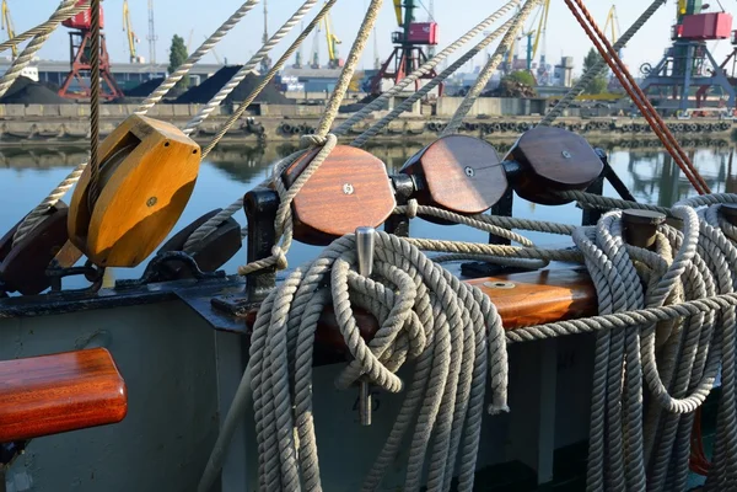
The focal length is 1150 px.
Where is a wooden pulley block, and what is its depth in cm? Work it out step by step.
Position in the image: (134, 192)
Edge pixels: (92, 261), (173, 126)
Size in the image = √((173 - 92)² + (261 - 126)²) = 157 px
Physical size ≈ 30.4 cm
Distance from the camera = focal length × physical size / size in the image = 1150 × 30.4 / 157 = 222.7 cm
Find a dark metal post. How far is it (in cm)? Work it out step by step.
Position in the image: (261, 240)
Edge pixels: (258, 301), (262, 188)
Size in the image = √((262 - 258)² + (301 - 188)²) = 113 px
Physical size ≈ 21.0 cm
Distance from the camera = focal length × physical size / size in the image = 1150 × 21.0 / 113 = 213.7 cm
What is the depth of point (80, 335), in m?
2.250
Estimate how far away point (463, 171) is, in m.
2.479
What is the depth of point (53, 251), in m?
2.355
